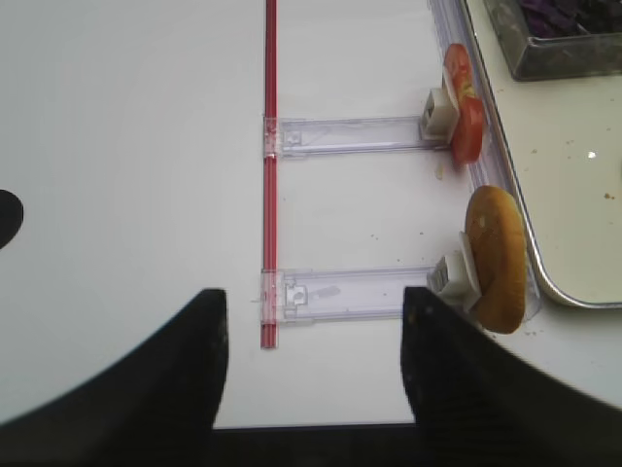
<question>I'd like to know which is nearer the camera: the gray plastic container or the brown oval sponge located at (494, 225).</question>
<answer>The brown oval sponge.</answer>
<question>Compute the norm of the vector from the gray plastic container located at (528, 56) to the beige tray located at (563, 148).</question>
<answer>About 8.2 cm.</answer>
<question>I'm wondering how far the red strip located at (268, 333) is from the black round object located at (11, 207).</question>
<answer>About 23.0 cm.</answer>
